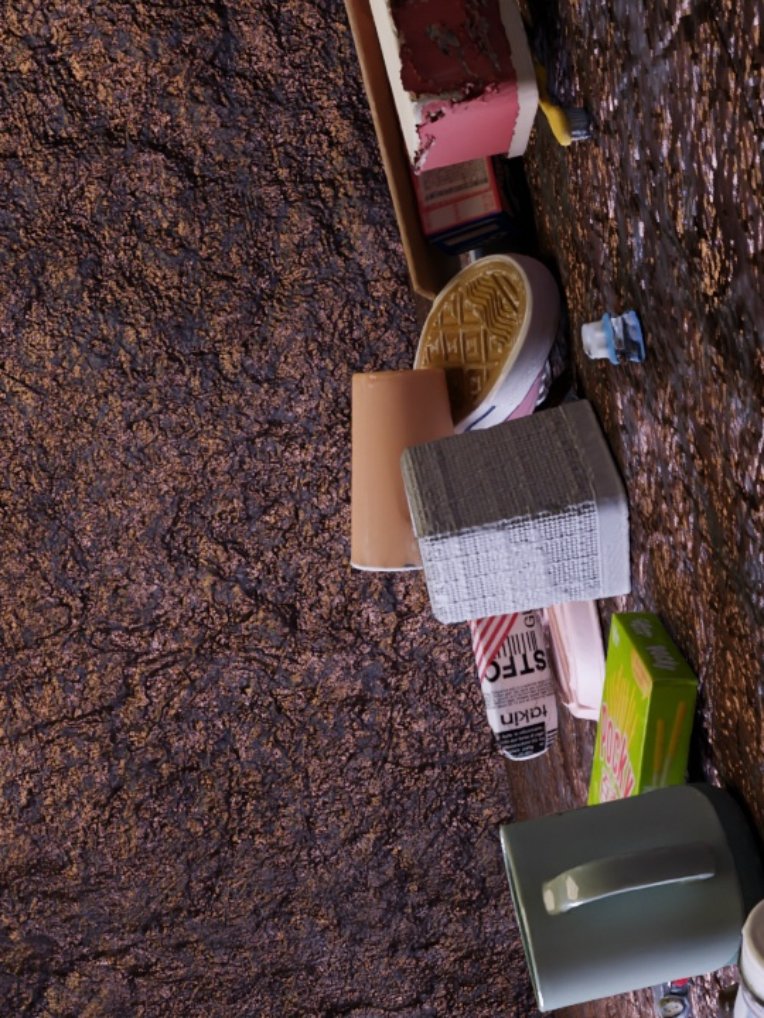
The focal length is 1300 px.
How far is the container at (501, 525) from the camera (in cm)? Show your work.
Edges: (417, 540), (624, 492)
True span ~ 12.2 cm
Span in the image = sqrt((624 - 417)**2 + (540 - 492)**2) = 212 px
Depth = focal length * true span / span in the image = 1300 * 12.2 / 212 = 74.8 cm
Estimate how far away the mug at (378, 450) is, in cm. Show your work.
Edges: (402, 369), (400, 570)
True span ~ 12.8 cm
Span in the image = sqrt((402 - 400)**2 + (570 - 369)**2) = 201 px
Depth = focal length * true span / span in the image = 1300 * 12.8 / 201 = 82.8 cm
